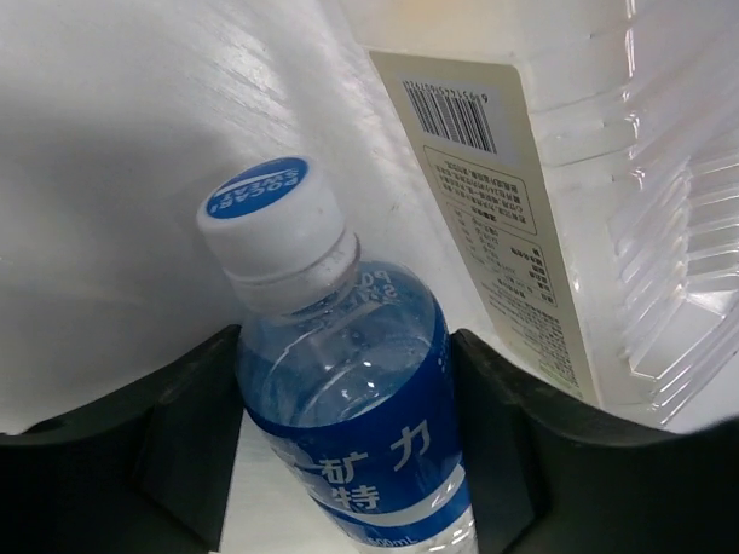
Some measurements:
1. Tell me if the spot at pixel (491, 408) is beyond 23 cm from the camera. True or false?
false
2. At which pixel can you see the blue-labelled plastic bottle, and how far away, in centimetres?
(344, 391), 11 cm
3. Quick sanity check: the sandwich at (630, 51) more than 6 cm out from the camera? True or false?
There isn't a sandwich in this view.
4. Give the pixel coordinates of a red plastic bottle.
This image doesn't seem to have a red plastic bottle in it.
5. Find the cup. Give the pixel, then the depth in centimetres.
The camera can't see the cup from here.
